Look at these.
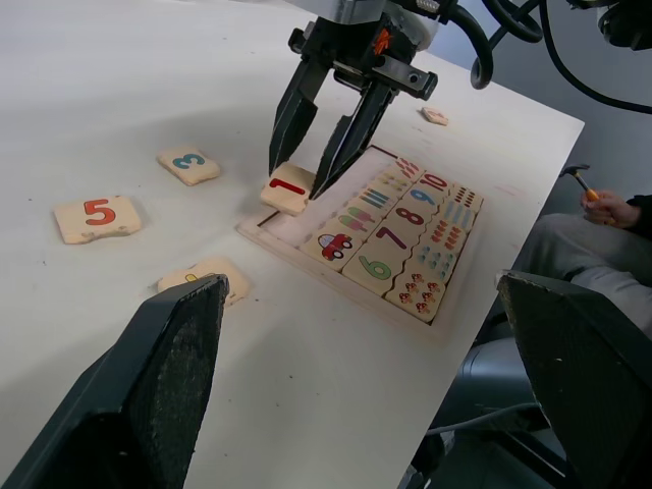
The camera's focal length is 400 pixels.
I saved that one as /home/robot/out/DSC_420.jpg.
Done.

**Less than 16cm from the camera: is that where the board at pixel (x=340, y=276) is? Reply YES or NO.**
NO

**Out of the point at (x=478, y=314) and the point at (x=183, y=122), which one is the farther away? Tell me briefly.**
It's the point at (x=183, y=122).

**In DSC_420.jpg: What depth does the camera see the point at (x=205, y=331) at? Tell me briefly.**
Looks like 8.5cm.

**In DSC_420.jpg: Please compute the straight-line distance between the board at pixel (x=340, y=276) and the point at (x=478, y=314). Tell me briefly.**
About 8.6cm.

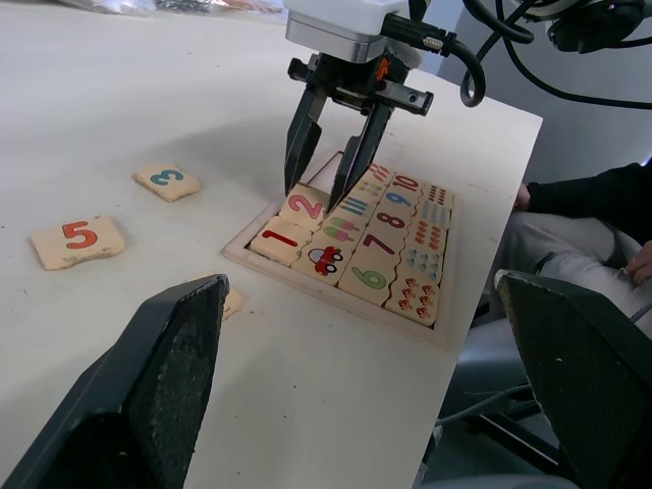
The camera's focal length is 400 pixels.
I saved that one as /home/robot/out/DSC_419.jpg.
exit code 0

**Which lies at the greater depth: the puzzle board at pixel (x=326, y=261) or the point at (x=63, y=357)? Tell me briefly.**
Probably the puzzle board at pixel (x=326, y=261).

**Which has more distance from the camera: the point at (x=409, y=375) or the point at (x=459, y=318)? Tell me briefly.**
The point at (x=459, y=318).

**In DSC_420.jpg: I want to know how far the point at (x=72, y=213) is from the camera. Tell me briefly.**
The camera is 20.4cm from the point at (x=72, y=213).

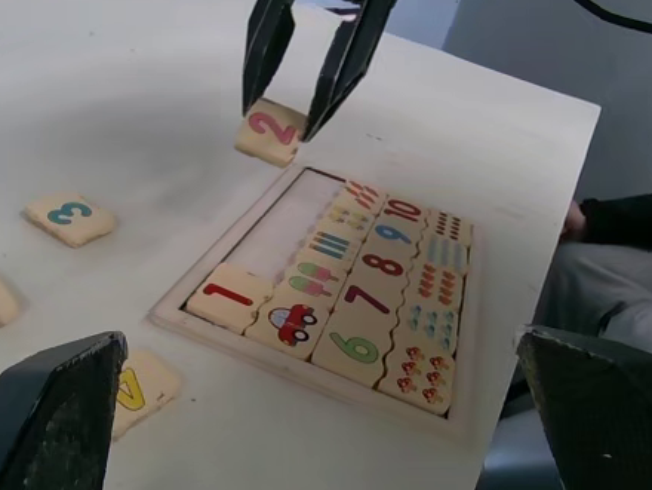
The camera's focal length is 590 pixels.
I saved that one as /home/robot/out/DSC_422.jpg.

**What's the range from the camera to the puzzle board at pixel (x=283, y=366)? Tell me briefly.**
About 22.4cm from the camera.

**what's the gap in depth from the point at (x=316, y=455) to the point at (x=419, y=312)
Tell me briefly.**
8.5cm behind.

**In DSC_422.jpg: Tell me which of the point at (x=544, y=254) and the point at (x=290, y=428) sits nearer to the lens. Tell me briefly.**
The point at (x=290, y=428) sits closer.

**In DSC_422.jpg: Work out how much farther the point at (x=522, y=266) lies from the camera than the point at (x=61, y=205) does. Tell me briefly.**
Roughly 8.7cm.

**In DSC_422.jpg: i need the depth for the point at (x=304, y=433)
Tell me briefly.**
The depth is 20.1cm.

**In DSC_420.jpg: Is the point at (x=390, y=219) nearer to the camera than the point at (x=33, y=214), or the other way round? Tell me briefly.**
Going with the point at (x=33, y=214).

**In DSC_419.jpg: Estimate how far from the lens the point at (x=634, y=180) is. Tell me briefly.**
Roughly 94.1cm from the viewpoint.

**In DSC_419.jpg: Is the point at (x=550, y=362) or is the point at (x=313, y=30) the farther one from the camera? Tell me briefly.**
It's the point at (x=313, y=30).

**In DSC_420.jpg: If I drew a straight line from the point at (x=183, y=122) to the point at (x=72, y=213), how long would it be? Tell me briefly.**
13.8cm

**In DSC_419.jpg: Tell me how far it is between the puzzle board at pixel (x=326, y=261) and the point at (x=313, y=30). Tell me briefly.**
Approximately 12.0cm.

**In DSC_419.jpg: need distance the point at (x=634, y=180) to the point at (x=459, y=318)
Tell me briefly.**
Around 98.2cm, point to point.

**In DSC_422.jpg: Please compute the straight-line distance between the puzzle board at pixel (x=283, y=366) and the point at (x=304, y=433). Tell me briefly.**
My estimate is 3.1cm.

